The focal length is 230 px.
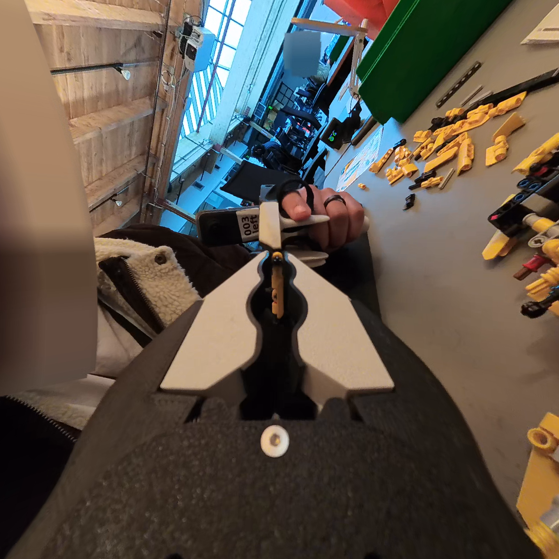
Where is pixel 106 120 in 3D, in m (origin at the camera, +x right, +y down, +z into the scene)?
(-2.601, -2.395, 3.537)

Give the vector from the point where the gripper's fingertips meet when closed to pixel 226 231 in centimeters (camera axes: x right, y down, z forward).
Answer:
(-6.4, -4.4, 13.7)

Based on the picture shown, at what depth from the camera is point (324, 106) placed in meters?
2.68

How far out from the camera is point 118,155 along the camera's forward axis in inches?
173.06

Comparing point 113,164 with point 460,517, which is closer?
point 460,517

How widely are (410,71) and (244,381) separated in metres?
0.51

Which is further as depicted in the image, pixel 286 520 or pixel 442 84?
pixel 442 84

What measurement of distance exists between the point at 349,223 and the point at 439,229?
8.7cm

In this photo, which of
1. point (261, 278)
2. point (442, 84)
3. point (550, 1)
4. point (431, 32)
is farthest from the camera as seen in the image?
point (442, 84)

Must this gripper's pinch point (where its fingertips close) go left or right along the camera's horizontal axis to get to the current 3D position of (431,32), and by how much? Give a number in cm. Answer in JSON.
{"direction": "right", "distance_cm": 21.4}

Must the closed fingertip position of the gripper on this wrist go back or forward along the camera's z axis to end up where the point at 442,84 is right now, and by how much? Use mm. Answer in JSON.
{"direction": "forward", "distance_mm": 209}

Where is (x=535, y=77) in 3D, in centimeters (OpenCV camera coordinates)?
(22.4, -17.6, 20.5)

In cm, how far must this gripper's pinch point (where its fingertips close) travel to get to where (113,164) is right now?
566.2

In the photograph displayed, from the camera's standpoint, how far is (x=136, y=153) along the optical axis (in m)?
4.87

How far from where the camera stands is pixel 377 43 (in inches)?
19.12

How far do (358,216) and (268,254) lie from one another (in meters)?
0.14

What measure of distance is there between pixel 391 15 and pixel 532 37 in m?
0.35

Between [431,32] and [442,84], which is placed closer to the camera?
[431,32]

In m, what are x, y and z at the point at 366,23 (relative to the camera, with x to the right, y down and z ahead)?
(0.260, -0.762, 0.698)

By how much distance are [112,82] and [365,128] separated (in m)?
4.78

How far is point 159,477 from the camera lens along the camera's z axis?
45 mm

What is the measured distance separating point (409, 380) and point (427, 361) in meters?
0.14

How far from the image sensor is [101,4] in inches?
108.90

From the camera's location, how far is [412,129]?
0.38 meters

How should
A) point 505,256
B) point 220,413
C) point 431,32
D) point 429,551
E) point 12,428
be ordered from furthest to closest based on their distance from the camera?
1. point 431,32
2. point 12,428
3. point 505,256
4. point 220,413
5. point 429,551

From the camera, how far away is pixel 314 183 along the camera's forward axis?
100.2 cm

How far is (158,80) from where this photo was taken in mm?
3953
